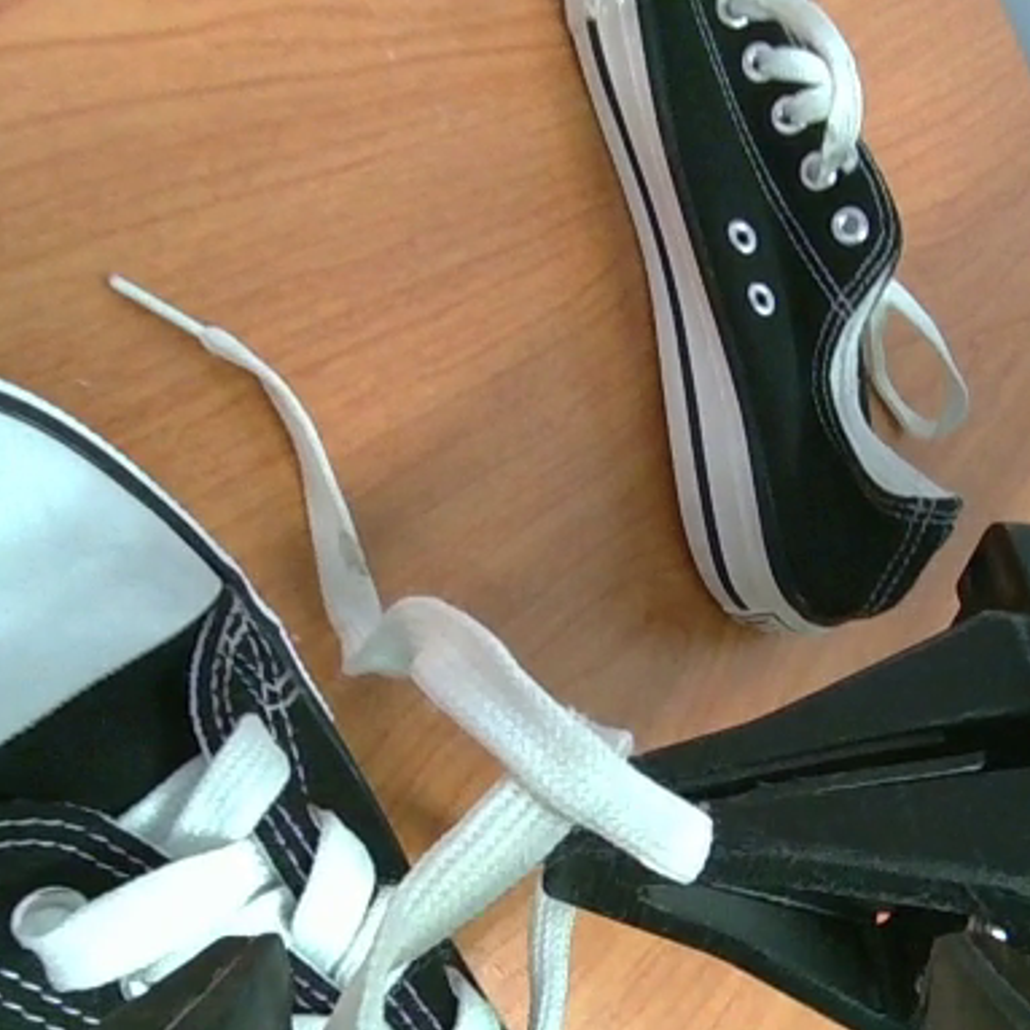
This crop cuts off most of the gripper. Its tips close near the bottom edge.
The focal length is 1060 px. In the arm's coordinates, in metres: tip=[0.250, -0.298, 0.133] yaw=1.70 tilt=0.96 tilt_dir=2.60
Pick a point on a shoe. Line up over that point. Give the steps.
Shoe: pixel (724, 79)
Where the gripper would land: (329, 972)
Error right in the image ~ 0.113 m
Error up in the image ~ 0.226 m
Image right, in the arm's axes = (cos(yaw), sin(yaw)) = (cos(1.70), sin(1.70)) = (-0.129, 0.992)
Image up, in the arm's axes = (-sin(yaw), cos(yaw)) = (-0.992, -0.129)
Move = error right * image right + error up * image up = 0.113 * (-0.129, 0.992) + 0.226 * (-0.992, -0.129) = (-0.239, 0.083) m
Goal = tip + move = (0.250, -0.298) + (-0.239, 0.083) = (0.011, -0.215) m
Distance to move = sqrt((-0.239)**2 + 0.083**2) = 0.253 m
Lined up already (within 0.02 m)? 0.253 >= 0.02, so no
